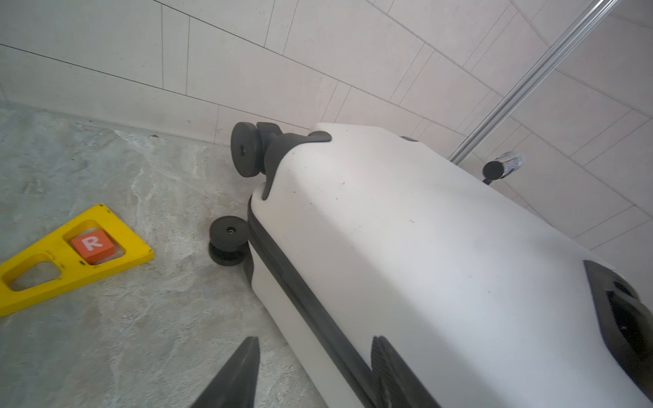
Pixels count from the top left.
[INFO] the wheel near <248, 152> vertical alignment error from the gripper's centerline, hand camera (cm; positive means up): 3.3
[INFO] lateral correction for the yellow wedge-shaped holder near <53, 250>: left
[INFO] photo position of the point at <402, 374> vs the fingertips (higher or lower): lower
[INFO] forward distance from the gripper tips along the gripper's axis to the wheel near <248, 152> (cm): 16.9
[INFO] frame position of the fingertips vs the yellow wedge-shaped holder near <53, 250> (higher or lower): lower
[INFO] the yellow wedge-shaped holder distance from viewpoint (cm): 24.7
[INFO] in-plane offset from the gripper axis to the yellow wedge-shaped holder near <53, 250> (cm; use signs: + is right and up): (-28.9, -5.9)
